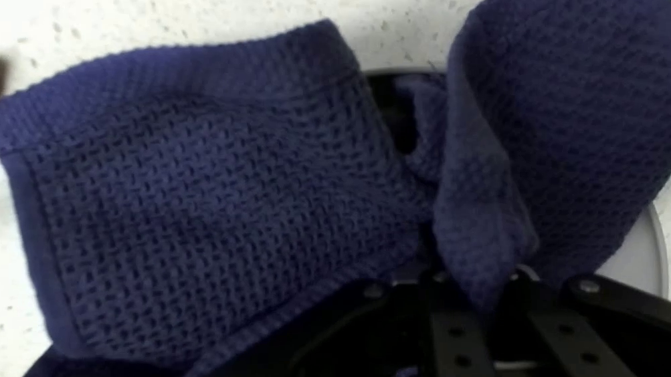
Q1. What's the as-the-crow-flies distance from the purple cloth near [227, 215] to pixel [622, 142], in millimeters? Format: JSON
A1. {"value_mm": 128}

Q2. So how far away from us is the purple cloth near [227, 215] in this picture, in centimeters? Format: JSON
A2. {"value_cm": 14.1}

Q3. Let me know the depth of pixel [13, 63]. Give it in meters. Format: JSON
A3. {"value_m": 0.164}

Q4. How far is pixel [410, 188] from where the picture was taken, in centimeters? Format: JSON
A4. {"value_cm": 14.3}

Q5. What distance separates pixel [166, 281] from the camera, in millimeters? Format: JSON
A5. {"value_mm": 135}

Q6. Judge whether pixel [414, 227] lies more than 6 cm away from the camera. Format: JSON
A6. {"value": true}

